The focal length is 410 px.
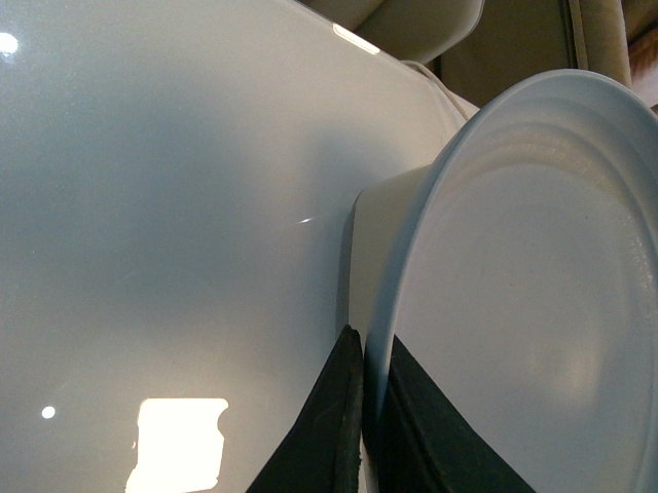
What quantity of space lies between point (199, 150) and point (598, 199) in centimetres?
32.5

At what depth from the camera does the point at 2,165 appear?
293 mm

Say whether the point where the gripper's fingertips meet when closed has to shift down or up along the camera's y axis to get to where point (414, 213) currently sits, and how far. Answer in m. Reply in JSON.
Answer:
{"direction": "up", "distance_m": 0.030}

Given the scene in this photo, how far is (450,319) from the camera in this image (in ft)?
0.410

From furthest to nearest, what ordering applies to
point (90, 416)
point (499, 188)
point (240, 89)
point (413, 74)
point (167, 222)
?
point (413, 74) > point (240, 89) > point (167, 222) > point (90, 416) > point (499, 188)

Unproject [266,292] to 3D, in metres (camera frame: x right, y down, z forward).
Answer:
(-0.059, 0.038, 0.392)

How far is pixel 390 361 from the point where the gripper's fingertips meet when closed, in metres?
0.018

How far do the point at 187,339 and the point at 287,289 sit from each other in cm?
10.6

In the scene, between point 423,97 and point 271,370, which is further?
point 423,97

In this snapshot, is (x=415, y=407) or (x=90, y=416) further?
(x=90, y=416)

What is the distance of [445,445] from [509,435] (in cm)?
8.8

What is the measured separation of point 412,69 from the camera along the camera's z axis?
0.583m

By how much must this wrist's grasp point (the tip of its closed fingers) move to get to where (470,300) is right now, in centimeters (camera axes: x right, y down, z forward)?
(3.6, -0.6, 2.8)

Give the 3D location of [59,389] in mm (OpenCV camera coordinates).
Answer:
(-191, 97, 288)

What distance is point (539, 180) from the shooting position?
150 millimetres

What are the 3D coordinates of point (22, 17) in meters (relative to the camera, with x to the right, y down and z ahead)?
(-0.239, -0.183, 0.317)

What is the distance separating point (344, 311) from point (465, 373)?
314mm

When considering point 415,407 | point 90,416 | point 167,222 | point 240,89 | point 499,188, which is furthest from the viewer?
point 240,89

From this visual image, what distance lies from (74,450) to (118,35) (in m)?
0.339

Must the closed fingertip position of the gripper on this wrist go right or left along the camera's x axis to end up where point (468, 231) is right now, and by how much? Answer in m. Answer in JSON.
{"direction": "right", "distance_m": 0.036}

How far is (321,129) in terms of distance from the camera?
1.528 ft

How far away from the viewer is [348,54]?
0.511m

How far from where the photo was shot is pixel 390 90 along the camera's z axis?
0.541 m

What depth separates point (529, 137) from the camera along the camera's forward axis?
13.9 centimetres

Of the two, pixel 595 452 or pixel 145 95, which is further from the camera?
pixel 145 95

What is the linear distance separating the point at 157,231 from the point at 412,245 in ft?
1.005

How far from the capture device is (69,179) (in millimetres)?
316
